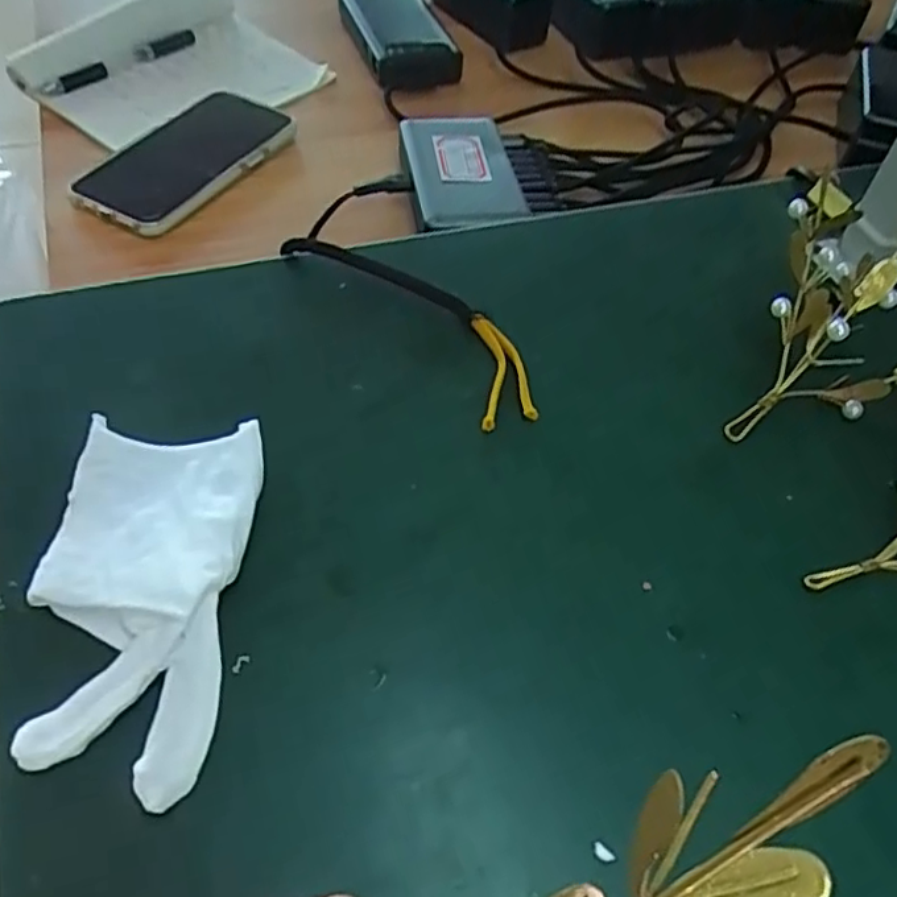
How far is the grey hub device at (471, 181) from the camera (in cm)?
55.3
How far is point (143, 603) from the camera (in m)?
0.304
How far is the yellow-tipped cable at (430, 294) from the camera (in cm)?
43.3
